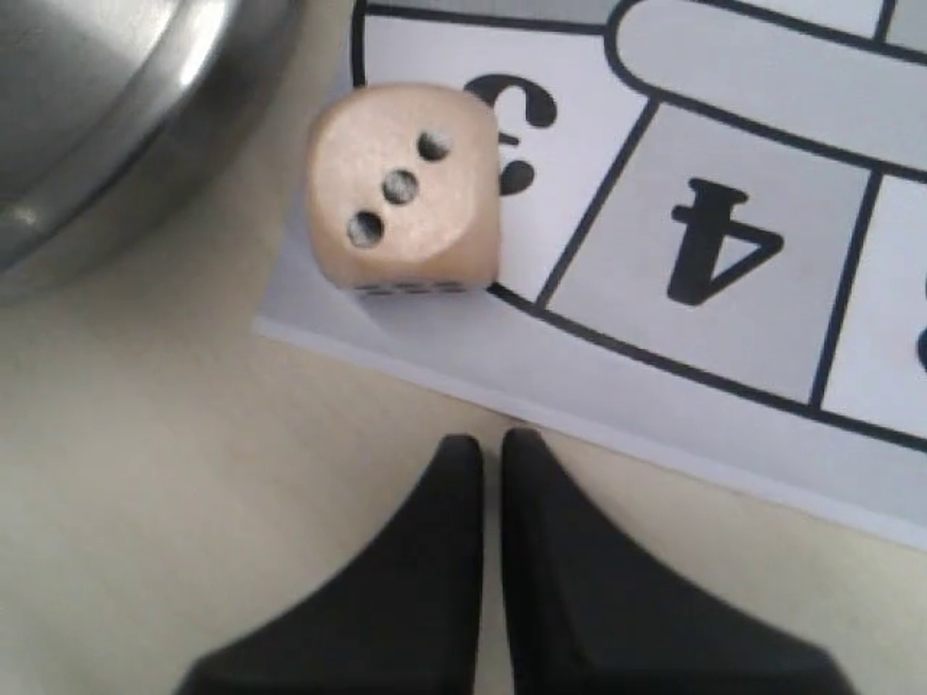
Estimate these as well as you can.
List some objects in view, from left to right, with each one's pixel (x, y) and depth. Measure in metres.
1. wooden die: [403, 191]; 0.107 m
2. white paper number board: [714, 212]; 0.130 m

